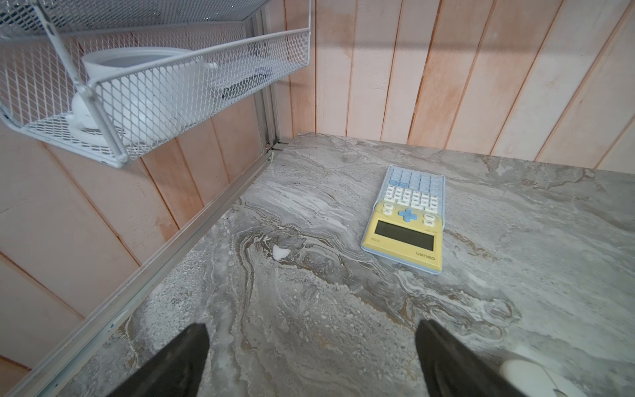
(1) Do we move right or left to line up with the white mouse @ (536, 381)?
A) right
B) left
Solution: A
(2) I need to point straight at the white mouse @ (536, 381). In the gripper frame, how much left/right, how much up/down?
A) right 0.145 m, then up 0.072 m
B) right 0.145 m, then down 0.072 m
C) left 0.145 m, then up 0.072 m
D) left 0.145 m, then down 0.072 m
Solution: B
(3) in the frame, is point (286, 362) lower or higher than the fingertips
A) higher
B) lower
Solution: B
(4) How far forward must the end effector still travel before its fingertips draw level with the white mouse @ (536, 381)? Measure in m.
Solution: 0.016 m
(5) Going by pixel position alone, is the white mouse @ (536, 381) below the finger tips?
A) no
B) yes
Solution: B
